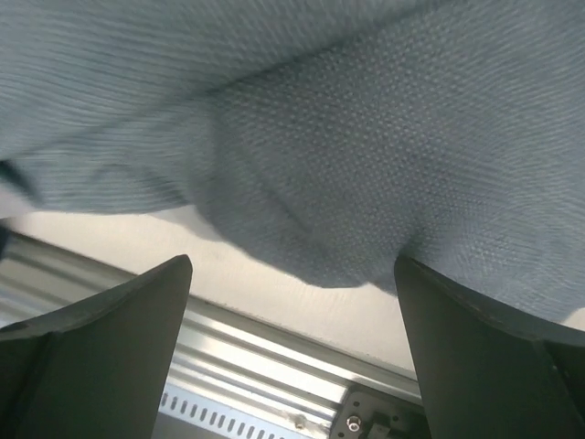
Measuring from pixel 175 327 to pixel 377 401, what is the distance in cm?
27.9

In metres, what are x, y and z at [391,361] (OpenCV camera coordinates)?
(0.093, 0.129, 0.335)

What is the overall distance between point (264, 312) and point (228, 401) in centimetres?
10.9

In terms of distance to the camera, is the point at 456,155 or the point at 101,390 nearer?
the point at 101,390

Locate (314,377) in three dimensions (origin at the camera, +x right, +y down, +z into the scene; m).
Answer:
(0.021, 0.147, 0.343)

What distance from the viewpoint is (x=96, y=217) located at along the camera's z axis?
12.61 inches

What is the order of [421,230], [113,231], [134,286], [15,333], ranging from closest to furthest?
[15,333] → [134,286] → [421,230] → [113,231]

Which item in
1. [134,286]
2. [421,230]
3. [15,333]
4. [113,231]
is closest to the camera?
[15,333]

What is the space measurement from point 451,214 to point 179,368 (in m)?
0.312

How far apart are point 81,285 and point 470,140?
0.351m

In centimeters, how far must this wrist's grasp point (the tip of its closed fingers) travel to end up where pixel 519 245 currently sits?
9.9

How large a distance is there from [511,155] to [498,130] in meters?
0.012

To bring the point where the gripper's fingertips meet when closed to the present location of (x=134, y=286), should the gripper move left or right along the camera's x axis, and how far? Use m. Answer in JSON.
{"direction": "left", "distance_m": 0.046}

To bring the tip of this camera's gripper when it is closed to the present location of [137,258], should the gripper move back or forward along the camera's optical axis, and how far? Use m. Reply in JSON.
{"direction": "forward", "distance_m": 0.179}

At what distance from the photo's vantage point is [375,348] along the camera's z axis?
33.4 cm

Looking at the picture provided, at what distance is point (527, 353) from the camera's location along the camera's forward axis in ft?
0.217

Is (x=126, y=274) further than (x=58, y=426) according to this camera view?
Yes

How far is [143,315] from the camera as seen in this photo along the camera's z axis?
0.346ft

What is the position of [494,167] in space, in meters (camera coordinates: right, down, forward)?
(0.078, -0.022, 0.137)

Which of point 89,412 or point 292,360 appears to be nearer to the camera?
point 89,412

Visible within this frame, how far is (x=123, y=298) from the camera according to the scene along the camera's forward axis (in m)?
0.096

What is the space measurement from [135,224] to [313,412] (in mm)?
250

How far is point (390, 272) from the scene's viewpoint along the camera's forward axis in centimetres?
16.1

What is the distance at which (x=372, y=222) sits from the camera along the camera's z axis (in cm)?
14.6

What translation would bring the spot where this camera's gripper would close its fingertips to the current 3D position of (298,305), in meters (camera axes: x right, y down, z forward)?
(0.006, 0.056, 0.179)

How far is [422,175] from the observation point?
13.5 centimetres

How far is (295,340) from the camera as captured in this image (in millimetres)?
336
